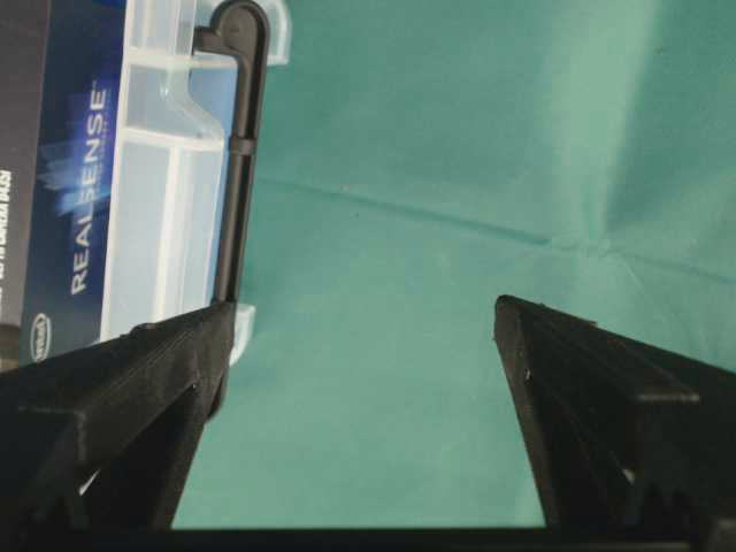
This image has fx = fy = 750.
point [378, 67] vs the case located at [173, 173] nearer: The case located at [173, 173]
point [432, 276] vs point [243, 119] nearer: Point [243, 119]
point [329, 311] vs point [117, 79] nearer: Point [117, 79]
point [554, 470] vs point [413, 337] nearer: Point [554, 470]
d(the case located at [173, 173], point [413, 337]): 0.195 meters
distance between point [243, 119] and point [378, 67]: 0.110 meters
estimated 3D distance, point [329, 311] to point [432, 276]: 0.054 meters
